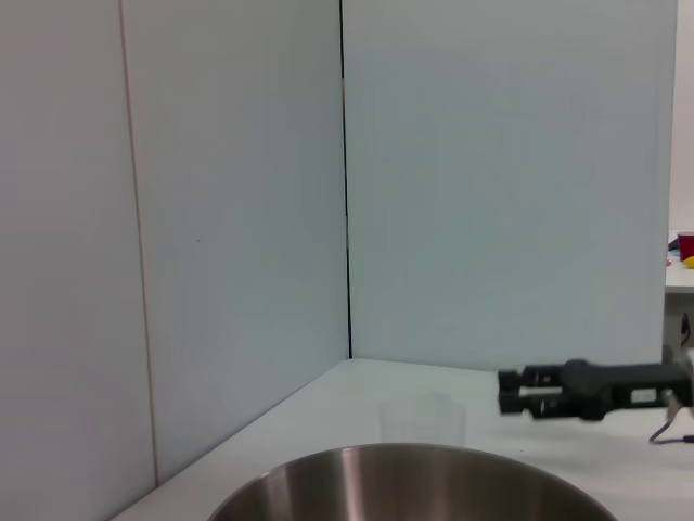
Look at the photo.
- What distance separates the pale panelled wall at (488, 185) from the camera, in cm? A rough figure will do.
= 84
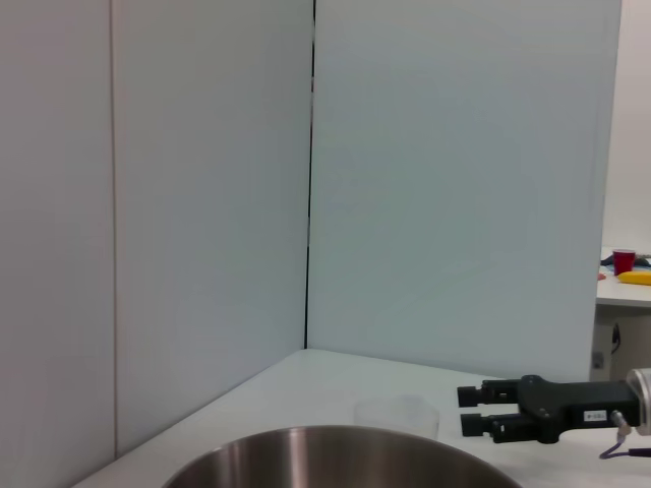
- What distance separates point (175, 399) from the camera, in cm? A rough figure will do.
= 67
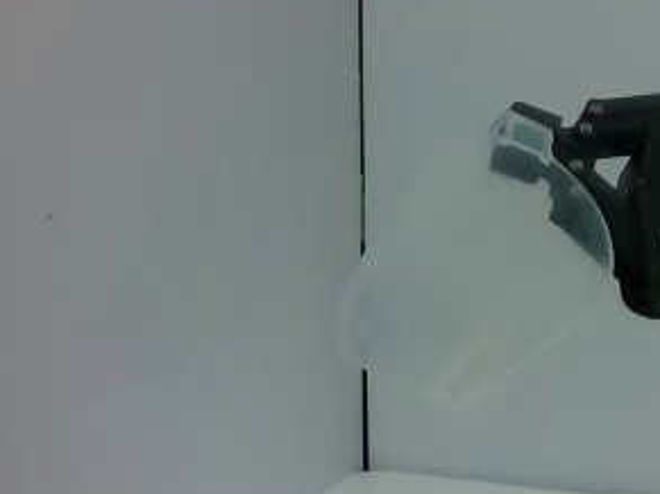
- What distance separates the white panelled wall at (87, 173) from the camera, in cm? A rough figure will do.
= 66
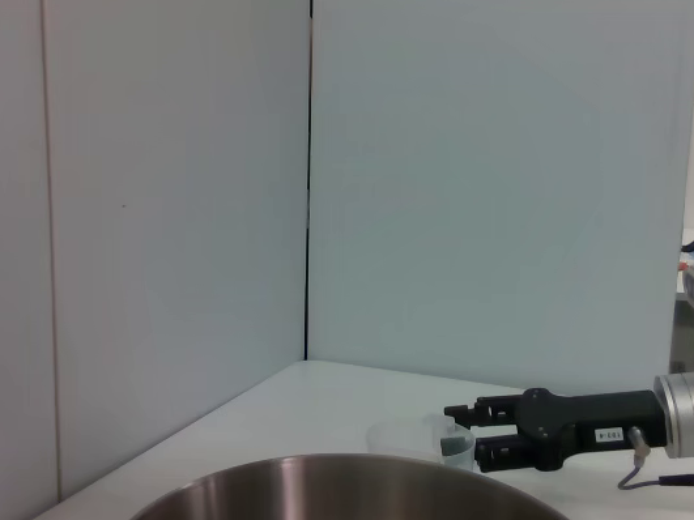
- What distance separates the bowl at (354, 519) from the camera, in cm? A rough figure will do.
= 43
